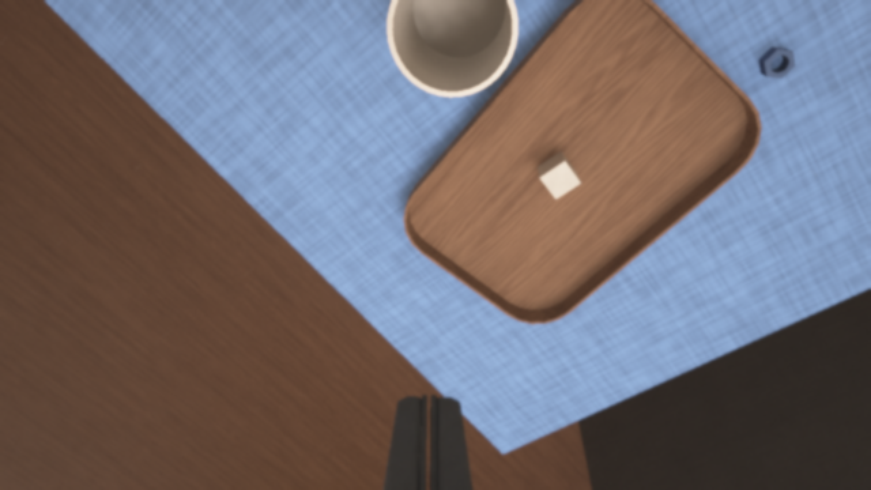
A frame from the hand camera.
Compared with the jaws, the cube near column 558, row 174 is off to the right.
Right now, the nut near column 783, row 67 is 411 mm from the gripper tips.
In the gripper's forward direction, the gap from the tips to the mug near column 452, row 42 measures 343 mm.
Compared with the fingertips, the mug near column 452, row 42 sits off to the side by 15 mm to the right.
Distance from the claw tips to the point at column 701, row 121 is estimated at 391 mm.
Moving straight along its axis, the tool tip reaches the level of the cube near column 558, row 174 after 306 mm.
